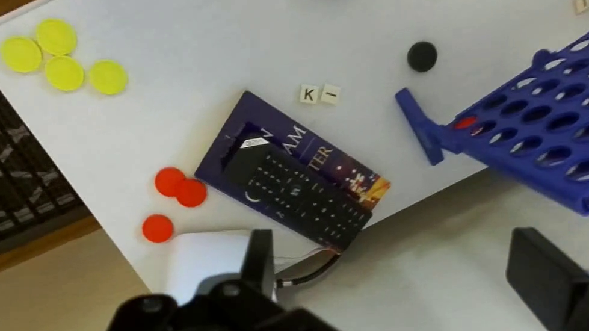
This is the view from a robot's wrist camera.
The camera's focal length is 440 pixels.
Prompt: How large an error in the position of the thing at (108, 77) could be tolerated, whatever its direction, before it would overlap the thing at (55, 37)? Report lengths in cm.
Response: 2.1

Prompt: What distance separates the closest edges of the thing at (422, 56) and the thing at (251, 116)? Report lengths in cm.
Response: 11.6

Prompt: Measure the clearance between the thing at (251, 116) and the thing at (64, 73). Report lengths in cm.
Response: 13.1

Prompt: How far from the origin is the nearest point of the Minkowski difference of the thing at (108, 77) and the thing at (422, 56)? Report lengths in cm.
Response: 28.8

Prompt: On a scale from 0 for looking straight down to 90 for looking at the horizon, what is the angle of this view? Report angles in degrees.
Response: 19

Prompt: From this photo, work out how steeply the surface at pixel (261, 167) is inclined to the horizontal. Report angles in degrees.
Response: 6

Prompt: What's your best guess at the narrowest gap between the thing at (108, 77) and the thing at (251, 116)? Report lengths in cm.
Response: 9.7

